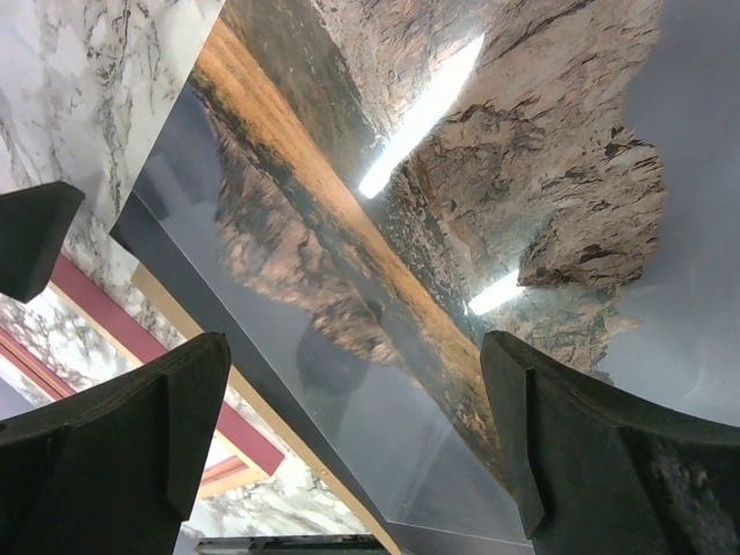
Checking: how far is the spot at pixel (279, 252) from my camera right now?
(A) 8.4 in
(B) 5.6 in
(A)
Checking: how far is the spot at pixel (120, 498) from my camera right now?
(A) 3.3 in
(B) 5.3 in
(A)
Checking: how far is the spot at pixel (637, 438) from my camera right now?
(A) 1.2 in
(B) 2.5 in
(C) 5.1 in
(B)
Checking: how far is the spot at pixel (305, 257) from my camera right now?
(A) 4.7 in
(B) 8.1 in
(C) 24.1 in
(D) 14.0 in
(B)
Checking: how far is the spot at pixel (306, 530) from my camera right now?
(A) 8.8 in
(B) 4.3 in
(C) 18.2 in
(C)
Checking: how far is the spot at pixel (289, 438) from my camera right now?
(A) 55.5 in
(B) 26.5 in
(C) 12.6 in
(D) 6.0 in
(C)
